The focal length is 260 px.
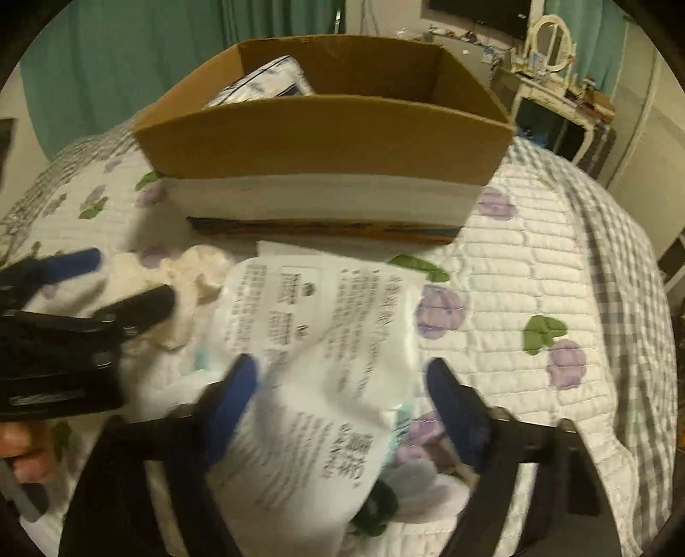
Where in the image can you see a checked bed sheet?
[634, 300]

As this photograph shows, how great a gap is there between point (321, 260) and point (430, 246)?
102mm

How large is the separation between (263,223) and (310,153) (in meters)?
0.068

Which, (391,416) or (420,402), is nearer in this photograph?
(391,416)

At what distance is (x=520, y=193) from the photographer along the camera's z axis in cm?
20.3

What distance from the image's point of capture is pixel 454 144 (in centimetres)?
10.6

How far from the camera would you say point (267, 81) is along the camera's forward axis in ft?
0.478

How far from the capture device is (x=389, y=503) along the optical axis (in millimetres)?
85

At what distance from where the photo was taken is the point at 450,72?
0.164 meters

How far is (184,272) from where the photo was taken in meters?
0.155

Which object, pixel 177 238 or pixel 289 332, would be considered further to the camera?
pixel 177 238

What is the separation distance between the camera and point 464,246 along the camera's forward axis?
0.186 m

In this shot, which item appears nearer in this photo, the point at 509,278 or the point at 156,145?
the point at 156,145

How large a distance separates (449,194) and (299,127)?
0.297 feet

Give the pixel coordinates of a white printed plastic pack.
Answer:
(317, 343)

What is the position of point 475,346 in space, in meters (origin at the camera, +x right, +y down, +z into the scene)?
(0.085, 0.038, 0.149)

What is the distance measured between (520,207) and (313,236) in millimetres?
191

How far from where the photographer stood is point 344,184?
137 millimetres

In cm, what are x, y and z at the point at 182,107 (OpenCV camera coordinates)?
(-11.7, -13.2, 13.4)

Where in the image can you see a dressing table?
(552,77)
